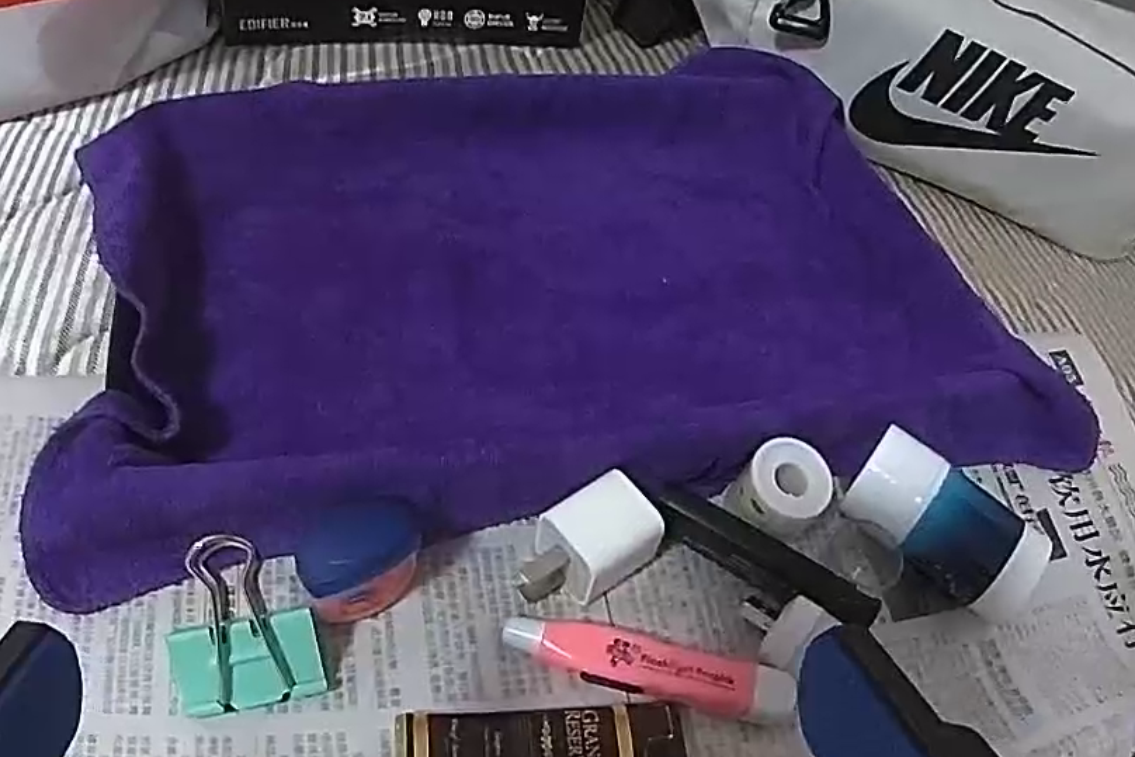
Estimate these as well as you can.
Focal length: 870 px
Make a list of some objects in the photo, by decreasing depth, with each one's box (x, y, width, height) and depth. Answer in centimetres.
- purple towel: [21, 49, 1076, 563]; 33.2 cm
- white tape roll: [722, 438, 117, 101]; 26.3 cm
- white power adapter: [520, 470, 144, 135]; 24.3 cm
- blue white bottle: [844, 427, 208, 198]; 23.8 cm
- pink tube: [501, 618, 297, 105]; 23.4 cm
- blue round container: [295, 500, 128, 125]; 22.9 cm
- teal binder clip: [167, 535, 162, 183]; 22.5 cm

